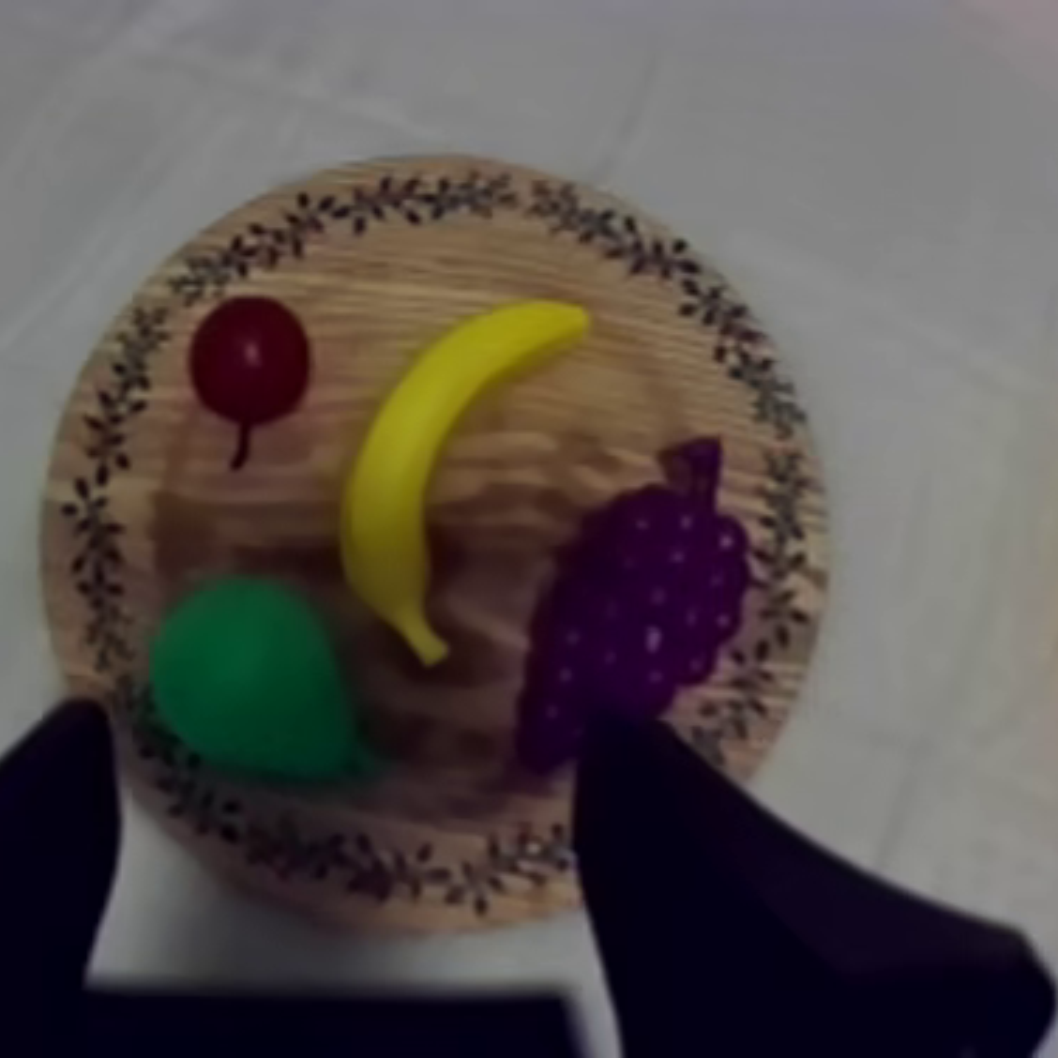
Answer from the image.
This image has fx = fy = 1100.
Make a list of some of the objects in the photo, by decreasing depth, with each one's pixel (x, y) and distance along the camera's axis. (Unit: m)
round wooden plate: [142, 502]; 0.423 m
red toy cherry: [249, 358]; 0.398 m
yellow toy banana: [386, 561]; 0.391 m
purple toy grapes: [640, 609]; 0.365 m
green toy fruit: [246, 673]; 0.362 m

